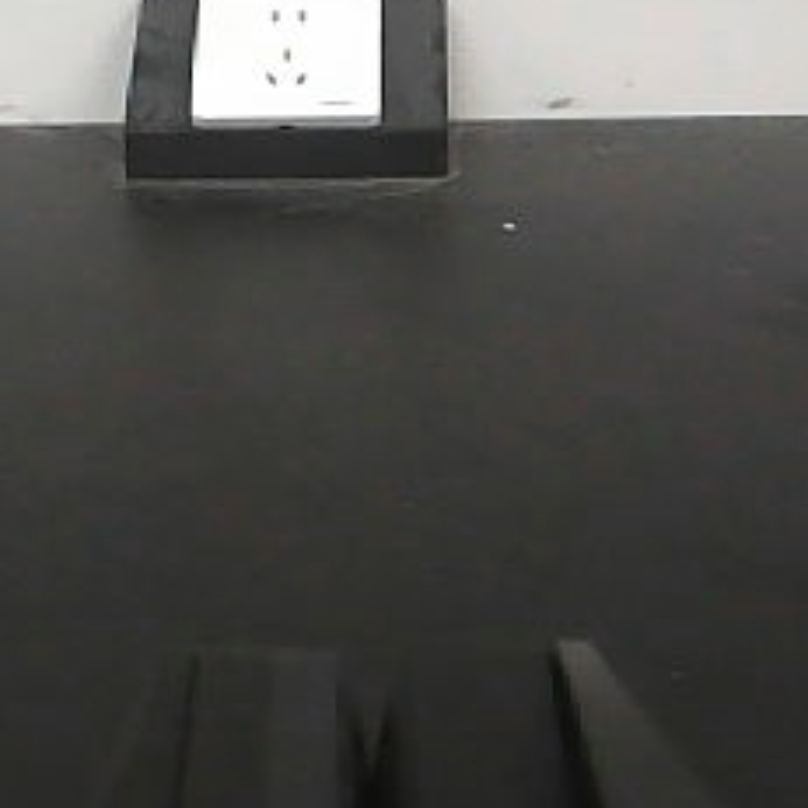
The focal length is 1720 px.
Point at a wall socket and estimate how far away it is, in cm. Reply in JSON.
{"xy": [281, 50], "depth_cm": 79.2}
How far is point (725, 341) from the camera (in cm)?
61.0
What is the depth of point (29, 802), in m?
0.391
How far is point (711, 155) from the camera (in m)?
0.794
